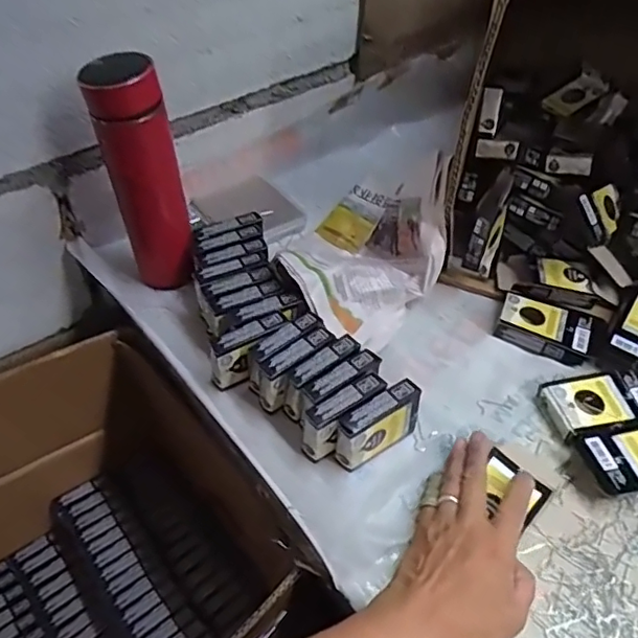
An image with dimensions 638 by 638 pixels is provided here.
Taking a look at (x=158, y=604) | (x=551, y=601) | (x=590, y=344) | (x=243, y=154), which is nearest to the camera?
(x=551, y=601)

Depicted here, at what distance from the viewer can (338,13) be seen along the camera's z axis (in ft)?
2.38

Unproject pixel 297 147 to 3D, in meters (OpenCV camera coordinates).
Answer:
(-0.029, -0.233, 0.796)

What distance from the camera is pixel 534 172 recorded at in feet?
2.12

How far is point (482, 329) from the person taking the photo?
60.8 centimetres

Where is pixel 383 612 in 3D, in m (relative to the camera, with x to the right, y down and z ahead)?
(0.042, 0.191, 0.380)

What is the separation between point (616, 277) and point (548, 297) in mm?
70

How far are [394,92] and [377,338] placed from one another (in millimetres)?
436

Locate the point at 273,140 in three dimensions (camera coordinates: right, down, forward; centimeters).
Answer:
(-6.0, -23.5, 76.7)

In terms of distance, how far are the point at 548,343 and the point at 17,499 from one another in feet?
2.03

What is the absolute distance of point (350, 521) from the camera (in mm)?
464

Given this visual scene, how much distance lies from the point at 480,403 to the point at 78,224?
1.579 feet

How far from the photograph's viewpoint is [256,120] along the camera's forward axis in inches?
29.22

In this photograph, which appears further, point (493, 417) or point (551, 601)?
point (493, 417)

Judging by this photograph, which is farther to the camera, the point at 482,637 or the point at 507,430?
the point at 507,430

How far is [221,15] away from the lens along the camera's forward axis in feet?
2.12

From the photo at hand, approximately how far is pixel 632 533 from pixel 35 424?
584mm

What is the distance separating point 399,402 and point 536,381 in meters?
0.17

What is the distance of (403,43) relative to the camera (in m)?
0.80

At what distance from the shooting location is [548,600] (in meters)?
0.42

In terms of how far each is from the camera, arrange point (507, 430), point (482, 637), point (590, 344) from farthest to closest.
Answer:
point (590, 344) → point (507, 430) → point (482, 637)

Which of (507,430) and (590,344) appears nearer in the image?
(507,430)

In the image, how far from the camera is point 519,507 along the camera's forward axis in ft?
1.40
